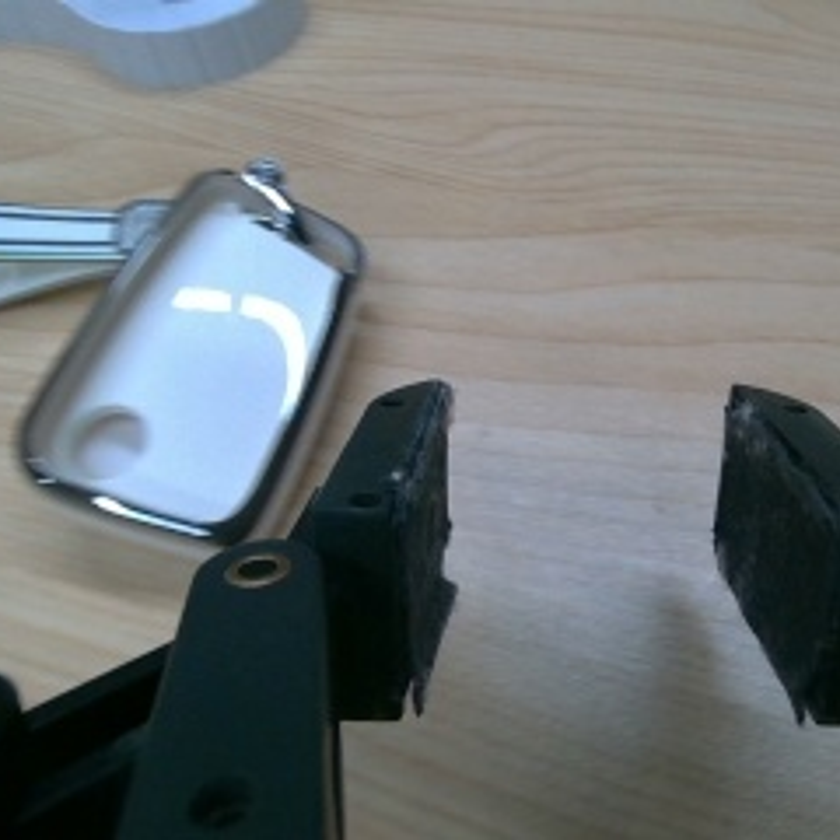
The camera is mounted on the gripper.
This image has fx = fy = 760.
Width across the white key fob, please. approximately 4.3 cm
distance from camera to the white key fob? approximately 12.2 cm
